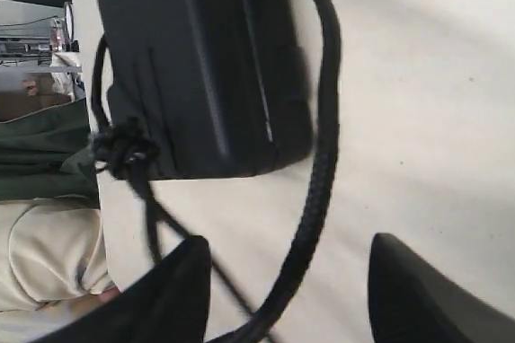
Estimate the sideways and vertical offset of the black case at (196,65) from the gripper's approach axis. left 40 mm; up 42 mm
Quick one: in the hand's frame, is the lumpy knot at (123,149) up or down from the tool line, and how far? down 25 mm
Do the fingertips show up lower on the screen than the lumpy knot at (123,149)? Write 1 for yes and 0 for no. 1
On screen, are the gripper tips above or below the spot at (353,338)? above
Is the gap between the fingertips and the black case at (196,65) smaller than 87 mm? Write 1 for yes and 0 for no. 0
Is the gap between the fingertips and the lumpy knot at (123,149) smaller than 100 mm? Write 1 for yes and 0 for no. 0
